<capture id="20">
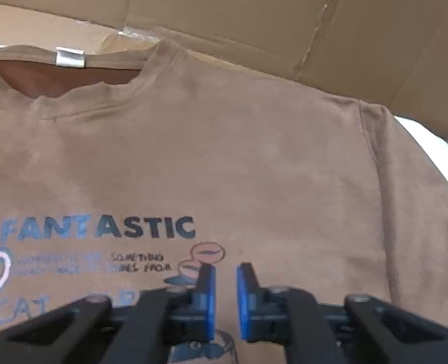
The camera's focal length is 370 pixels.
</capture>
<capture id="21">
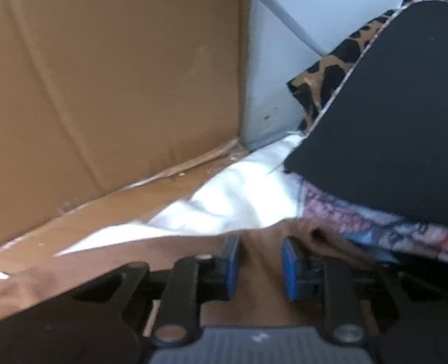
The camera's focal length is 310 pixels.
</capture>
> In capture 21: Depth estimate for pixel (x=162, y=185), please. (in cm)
21.8
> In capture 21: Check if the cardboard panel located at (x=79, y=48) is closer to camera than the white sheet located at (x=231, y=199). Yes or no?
yes
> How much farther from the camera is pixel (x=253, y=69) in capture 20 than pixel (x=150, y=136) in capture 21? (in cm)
18.4
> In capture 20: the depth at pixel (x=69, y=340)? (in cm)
6.9
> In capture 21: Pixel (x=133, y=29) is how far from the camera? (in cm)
13.2
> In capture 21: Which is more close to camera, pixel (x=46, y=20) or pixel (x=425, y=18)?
pixel (x=46, y=20)
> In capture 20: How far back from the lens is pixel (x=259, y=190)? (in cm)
24.2
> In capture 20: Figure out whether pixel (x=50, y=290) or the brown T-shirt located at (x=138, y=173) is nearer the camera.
pixel (x=50, y=290)
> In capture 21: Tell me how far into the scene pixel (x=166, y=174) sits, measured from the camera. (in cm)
22.3
